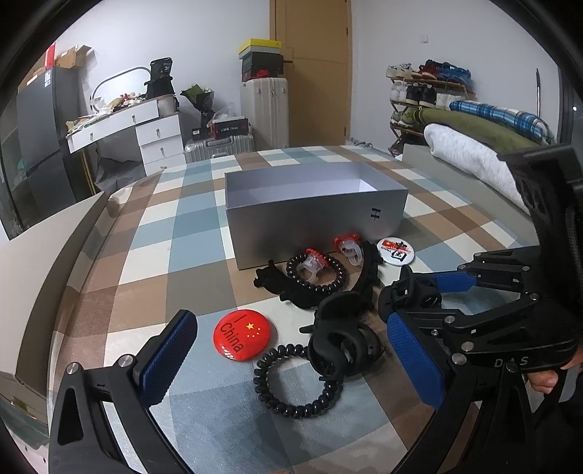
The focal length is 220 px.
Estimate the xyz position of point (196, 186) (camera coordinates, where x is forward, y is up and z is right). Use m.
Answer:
(0.383, 0.119, -0.178)

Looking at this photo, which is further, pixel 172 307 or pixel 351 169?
pixel 351 169

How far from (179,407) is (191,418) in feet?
0.038

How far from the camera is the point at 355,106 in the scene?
2018 millimetres

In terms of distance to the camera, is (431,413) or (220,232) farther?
(220,232)

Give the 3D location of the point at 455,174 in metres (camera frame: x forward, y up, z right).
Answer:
(0.379, 0.167, 0.361)

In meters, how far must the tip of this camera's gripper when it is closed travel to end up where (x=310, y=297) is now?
0.041

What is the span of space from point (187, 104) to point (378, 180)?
198.0 centimetres

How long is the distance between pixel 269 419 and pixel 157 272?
17.7 centimetres

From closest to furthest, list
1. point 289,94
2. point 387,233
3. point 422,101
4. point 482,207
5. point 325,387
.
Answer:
point 325,387 < point 387,233 < point 482,207 < point 422,101 < point 289,94

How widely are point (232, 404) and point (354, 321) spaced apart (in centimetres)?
9.4

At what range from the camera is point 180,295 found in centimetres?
18.1

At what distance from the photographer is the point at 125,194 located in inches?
14.77

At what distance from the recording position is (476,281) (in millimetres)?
134

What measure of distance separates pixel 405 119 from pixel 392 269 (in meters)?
1.666

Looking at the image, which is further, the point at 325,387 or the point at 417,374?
the point at 325,387

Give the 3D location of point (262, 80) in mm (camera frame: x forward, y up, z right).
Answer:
(1263, 1207, -206)

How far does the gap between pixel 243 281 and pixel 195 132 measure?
4.913 ft

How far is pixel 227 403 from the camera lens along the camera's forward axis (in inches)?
4.42

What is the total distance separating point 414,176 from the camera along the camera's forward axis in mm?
440

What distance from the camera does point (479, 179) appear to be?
12.75 inches

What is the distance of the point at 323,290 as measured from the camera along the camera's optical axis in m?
0.179

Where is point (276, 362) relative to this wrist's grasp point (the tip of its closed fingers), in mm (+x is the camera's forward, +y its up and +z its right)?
(6, -41, -10)

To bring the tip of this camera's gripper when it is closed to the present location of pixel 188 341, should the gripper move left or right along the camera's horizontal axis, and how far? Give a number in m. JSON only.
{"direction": "left", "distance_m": 0.049}

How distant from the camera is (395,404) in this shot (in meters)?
0.107

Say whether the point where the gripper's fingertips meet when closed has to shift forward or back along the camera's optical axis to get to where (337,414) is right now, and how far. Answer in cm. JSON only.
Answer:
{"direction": "back", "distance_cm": 2.4}

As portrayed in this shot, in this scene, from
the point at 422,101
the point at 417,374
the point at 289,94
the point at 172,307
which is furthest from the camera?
the point at 289,94
